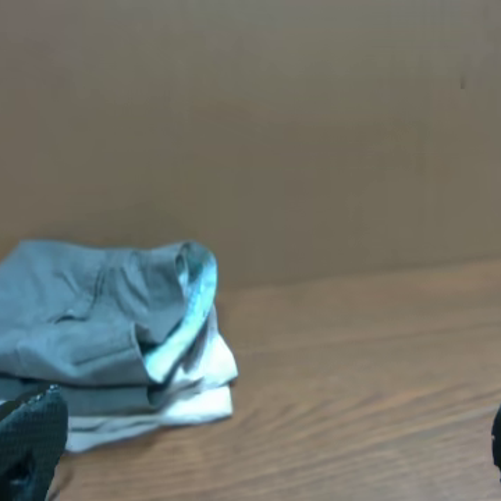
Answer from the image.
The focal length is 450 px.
For the grey cloth at pixel (117, 292), what's the left/right correction for the gripper? Answer: It's 17.8 centimeters to the left.
Please report the distance between the lens and the grey cloth at pixel (117, 292). Answer: Maybe 48.4 centimeters.
